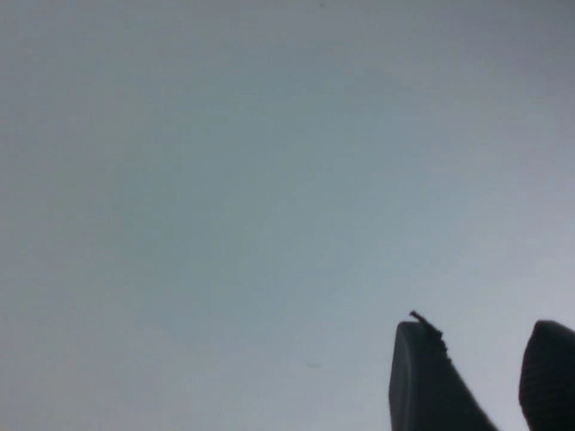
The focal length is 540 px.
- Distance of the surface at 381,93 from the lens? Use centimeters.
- 76.0 cm.
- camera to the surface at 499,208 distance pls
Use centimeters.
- 80.4 cm.
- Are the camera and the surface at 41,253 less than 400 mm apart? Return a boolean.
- False
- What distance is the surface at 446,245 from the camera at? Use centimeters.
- 79.1 cm.
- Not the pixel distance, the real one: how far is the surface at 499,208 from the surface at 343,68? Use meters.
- 0.307 m.
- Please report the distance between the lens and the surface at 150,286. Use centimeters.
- 70.1 cm.
